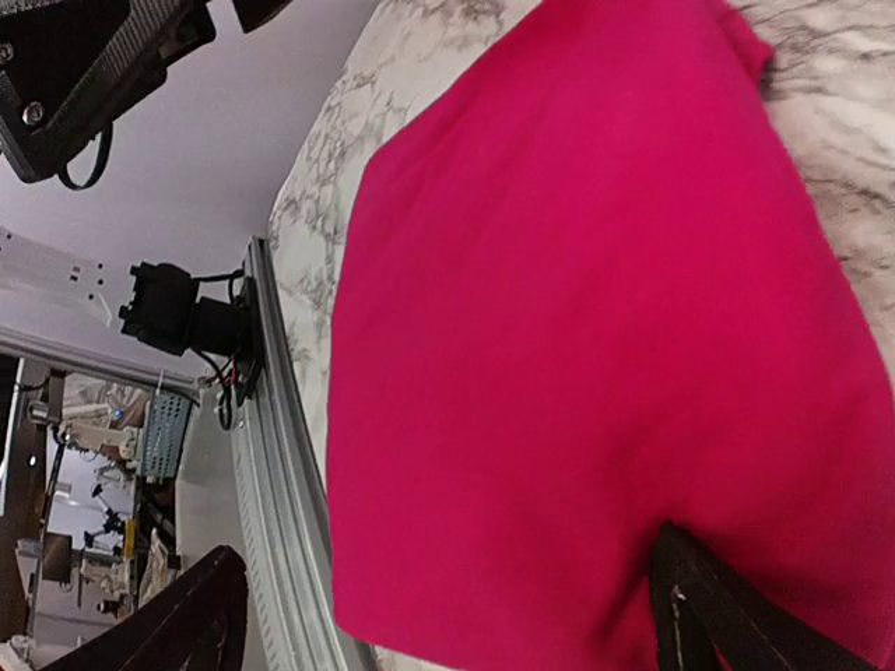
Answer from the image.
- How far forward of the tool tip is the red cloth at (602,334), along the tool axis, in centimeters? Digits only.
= 5.1
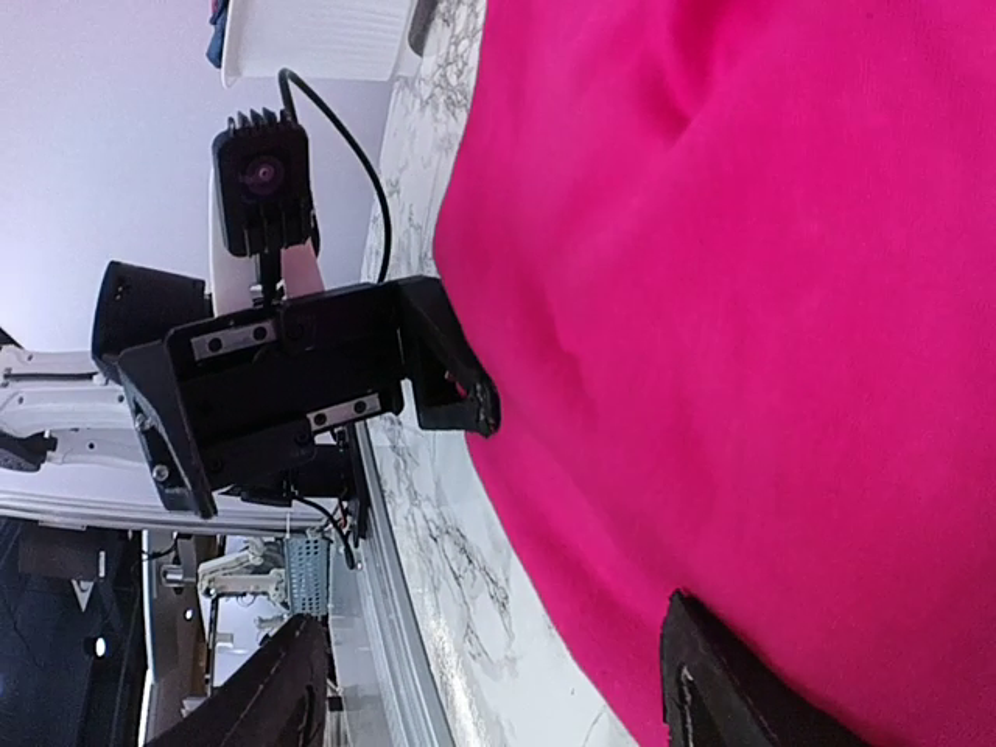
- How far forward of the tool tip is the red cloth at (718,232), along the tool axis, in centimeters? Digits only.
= 2.6
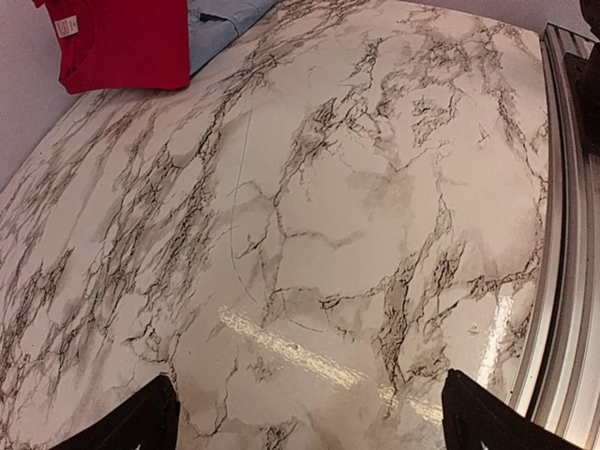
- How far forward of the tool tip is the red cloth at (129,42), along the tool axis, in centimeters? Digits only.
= 31.5
